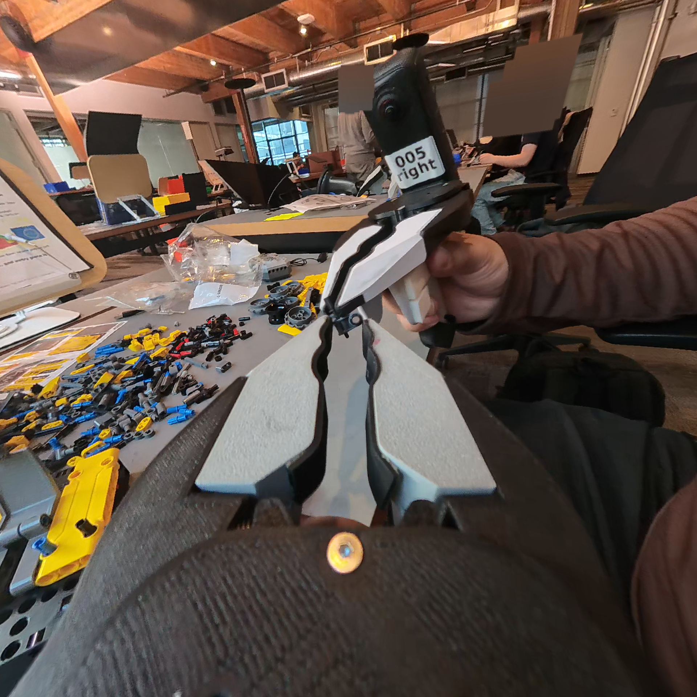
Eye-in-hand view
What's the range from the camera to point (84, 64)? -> 446.6 centimeters
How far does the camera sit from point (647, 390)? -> 58.4 centimeters
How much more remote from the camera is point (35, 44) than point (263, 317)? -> 385.6 centimeters
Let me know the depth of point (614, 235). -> 25.5 centimeters
